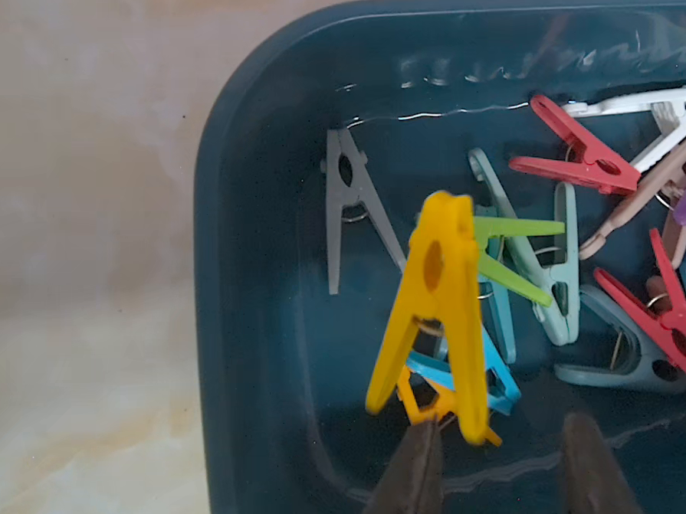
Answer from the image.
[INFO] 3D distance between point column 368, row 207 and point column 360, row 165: 15 mm.
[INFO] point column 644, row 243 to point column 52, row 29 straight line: 239 mm.
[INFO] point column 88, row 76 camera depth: 209 mm.
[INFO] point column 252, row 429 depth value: 151 mm.
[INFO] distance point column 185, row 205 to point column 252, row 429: 87 mm.
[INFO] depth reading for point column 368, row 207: 193 mm.
